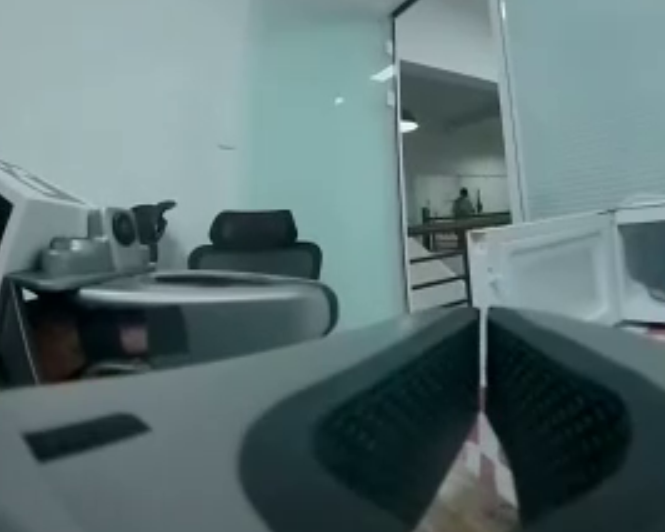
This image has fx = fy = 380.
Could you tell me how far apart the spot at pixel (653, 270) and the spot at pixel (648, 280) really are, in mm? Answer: 139
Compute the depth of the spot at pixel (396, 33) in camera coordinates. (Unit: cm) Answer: 198.8
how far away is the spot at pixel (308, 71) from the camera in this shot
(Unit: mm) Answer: 1858
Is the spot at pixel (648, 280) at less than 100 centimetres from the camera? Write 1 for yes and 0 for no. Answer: 1
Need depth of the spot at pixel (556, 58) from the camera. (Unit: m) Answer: 0.990
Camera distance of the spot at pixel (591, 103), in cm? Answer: 91.1
